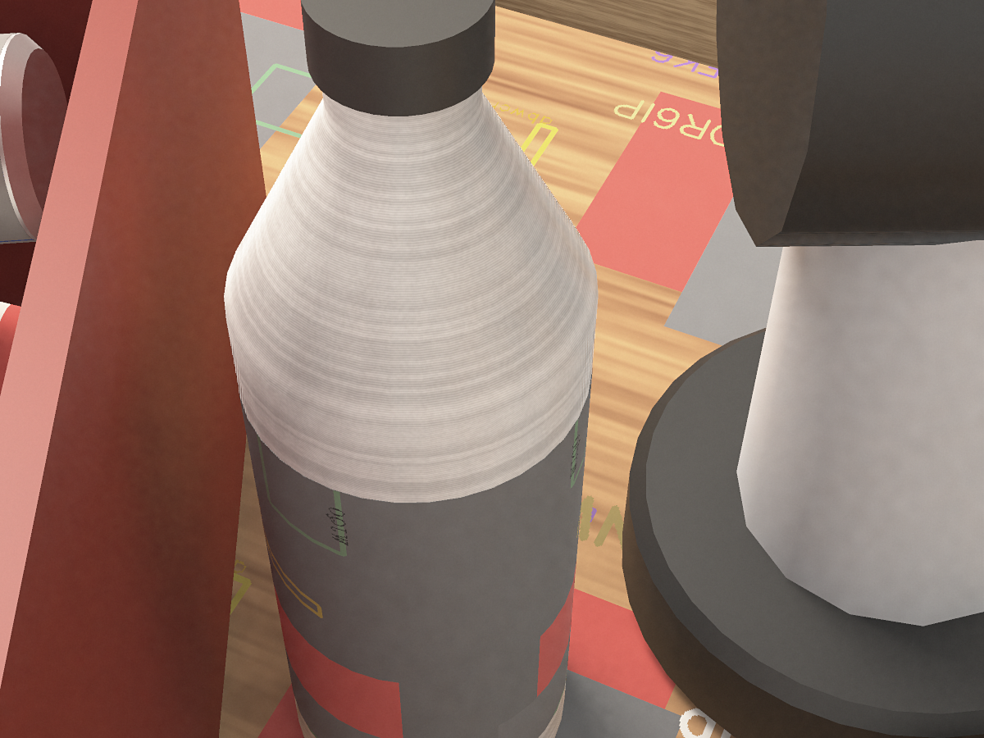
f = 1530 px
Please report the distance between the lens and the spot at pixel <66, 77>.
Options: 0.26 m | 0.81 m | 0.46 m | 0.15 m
0.46 m
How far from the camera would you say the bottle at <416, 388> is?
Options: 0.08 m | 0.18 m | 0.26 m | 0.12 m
0.26 m
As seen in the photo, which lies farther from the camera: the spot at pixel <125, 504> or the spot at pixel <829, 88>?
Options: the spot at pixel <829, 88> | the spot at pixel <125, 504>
the spot at pixel <125, 504>
